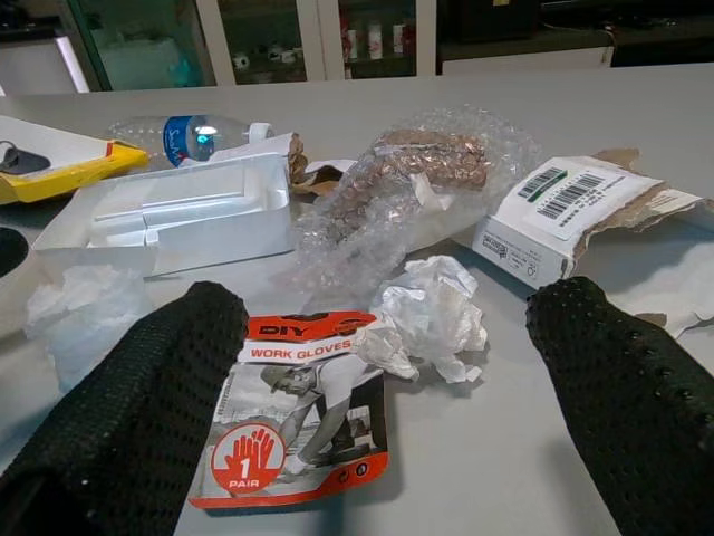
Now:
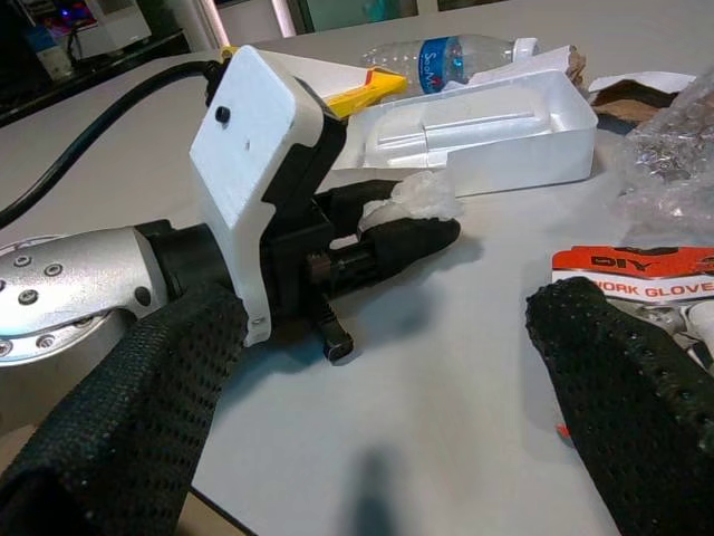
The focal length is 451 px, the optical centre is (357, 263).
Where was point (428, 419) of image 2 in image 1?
hidden
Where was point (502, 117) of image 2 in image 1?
[216, 196]
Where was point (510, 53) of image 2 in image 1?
[247, 134]
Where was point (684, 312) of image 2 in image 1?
[318, 370]
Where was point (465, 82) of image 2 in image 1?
[205, 158]
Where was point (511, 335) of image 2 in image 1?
hidden
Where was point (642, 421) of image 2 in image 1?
on the gripper
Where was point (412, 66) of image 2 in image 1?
[157, 140]
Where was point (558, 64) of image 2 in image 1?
[280, 148]
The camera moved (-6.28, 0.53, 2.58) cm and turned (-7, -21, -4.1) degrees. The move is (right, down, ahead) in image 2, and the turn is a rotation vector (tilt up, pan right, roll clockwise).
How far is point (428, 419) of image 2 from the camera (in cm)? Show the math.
Same point in image 1: hidden, so can't triangulate
Depth ≈ 15.9 cm
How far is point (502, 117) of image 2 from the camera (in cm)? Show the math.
Same point in image 1: (216, 196)
Lens distortion: small
Without the rotation = (216, 196) rotated by (7, 21, 4.1) degrees = (391, 138)
Disparity in x = 391 − 502 = -111 px
Pixels from centre = 391 − 357 = 34 px
Depth = (focal length × move right − pixels from centre × move ahead) / disparity = (451 × (-6.28) − 34 × 2.58) / (-111) = (-2832.28 − 87.72) / (-111) = -2920 / (-111) = 26.3 cm
